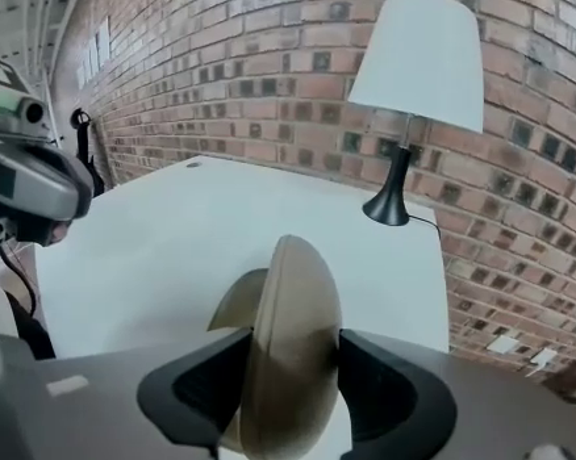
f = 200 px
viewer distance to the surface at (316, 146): 49 centimeters
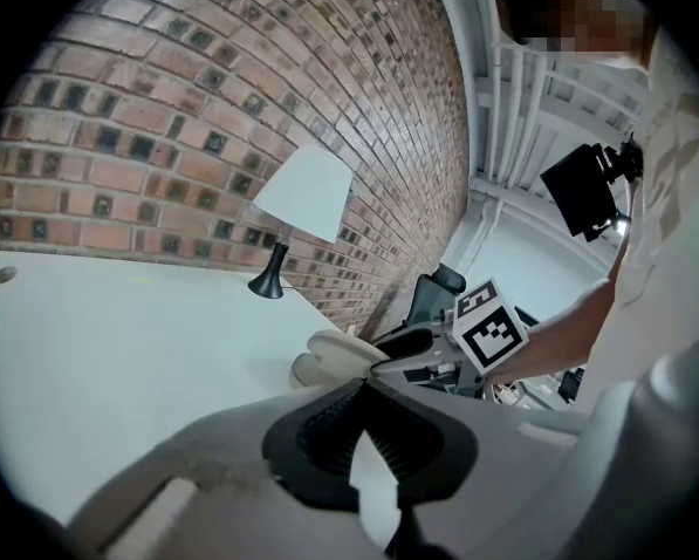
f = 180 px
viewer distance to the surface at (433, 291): 133 centimeters
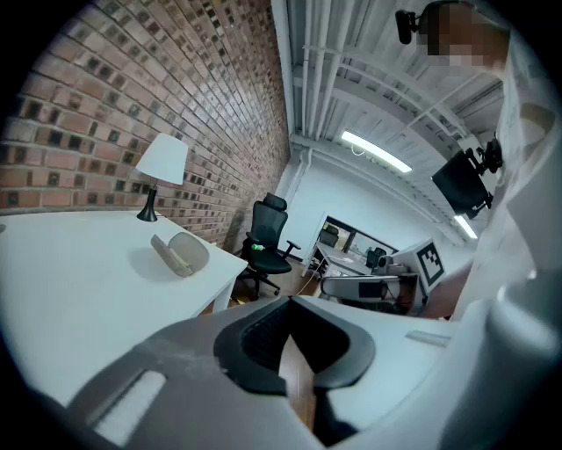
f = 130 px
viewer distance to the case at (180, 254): 33 centimeters
